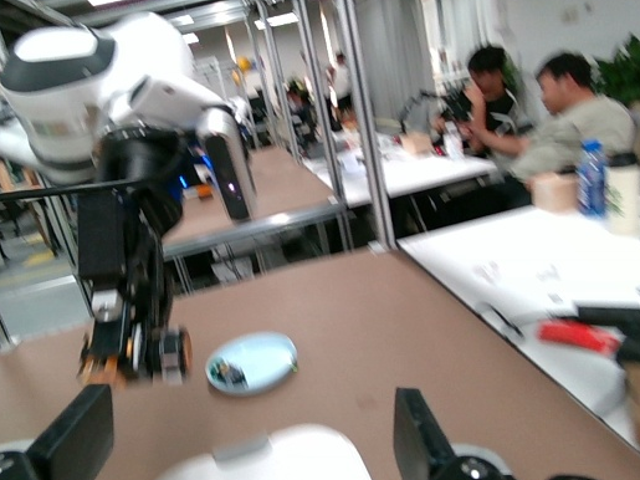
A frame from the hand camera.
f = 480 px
[request] Say the depth of the switch at (138, 352). Measure in centimetres. No need to be exact. Use a full sentence.
[reply] The picture puts the switch at (138, 352) at a depth of 37 centimeters.
[request] To center the gripper on the switch at (138, 352), go left or right? Use a full sentence.
[reply] The lateral correction needed for the switch at (138, 352) is to the left.
